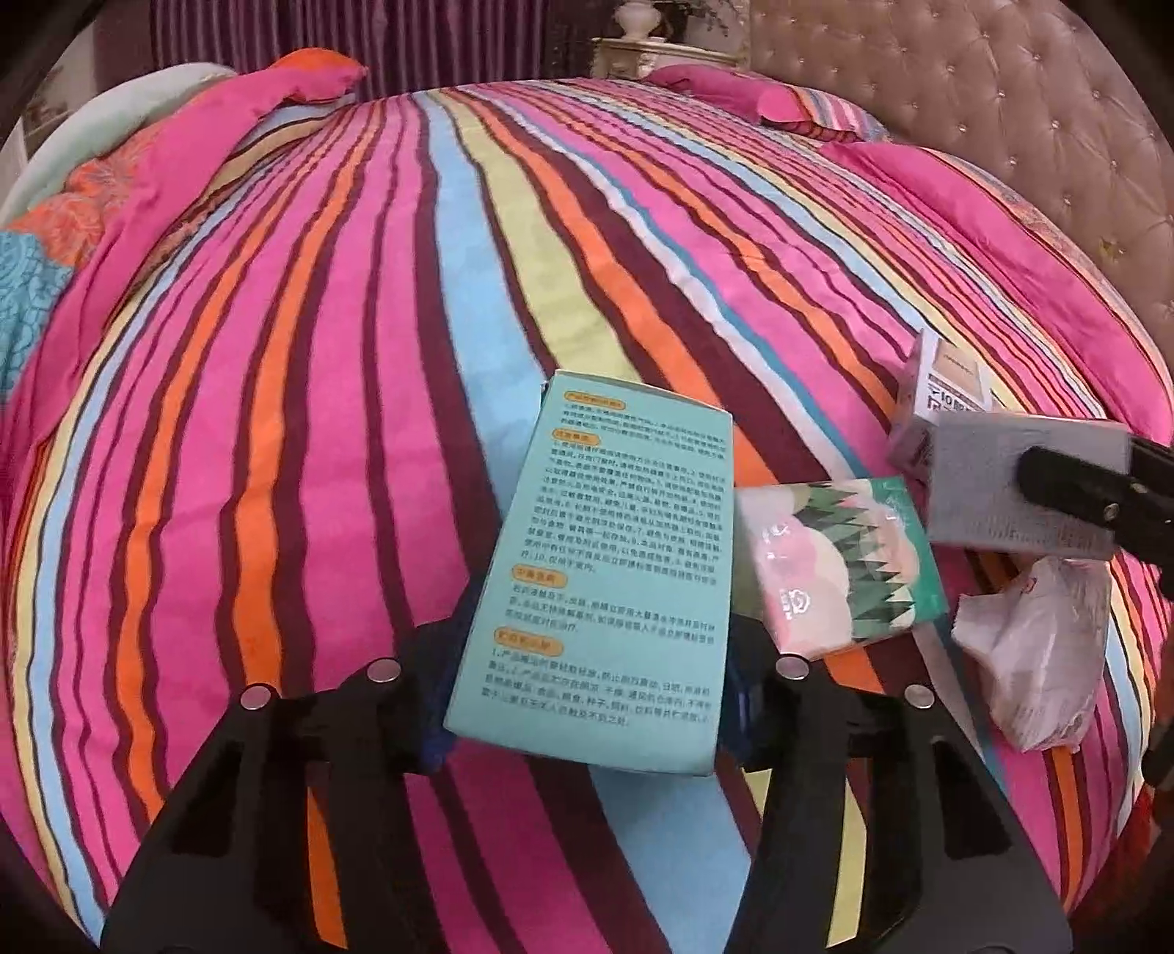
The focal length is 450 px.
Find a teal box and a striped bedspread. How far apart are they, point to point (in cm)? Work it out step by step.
Teal box: pixel (593, 657), depth ≈ 7.2 cm
Striped bedspread: pixel (266, 422), depth ≈ 14.9 cm
Offset in the image plane ≈ 14.1 cm
Depth offset = 14.9 - 7.2 = 7.7 cm
Total distance = sqrt(offset in the image plane^2 + depth offset^2) = sqrt(14.1^2 + 7.7^2) = 16.1 cm
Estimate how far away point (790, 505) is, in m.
0.118
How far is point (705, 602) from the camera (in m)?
0.081
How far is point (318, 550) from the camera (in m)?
0.123
